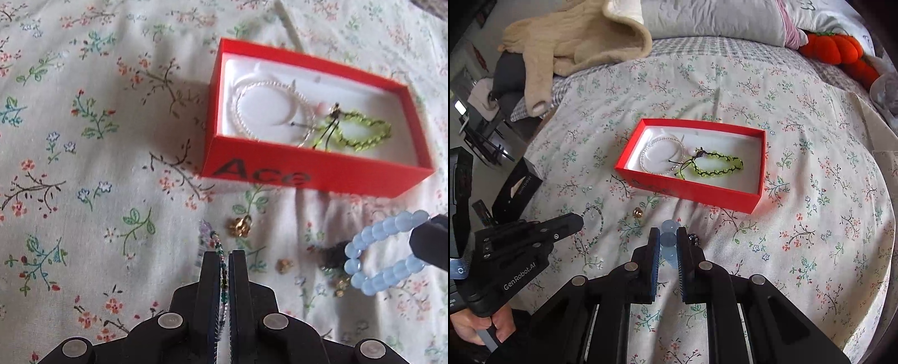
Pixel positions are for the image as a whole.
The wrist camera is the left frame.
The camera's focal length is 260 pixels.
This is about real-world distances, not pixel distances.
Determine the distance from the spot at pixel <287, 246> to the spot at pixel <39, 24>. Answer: 32 centimeters
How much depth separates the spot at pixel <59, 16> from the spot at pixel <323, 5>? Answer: 13 centimeters
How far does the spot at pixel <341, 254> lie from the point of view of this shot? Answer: 22 centimeters
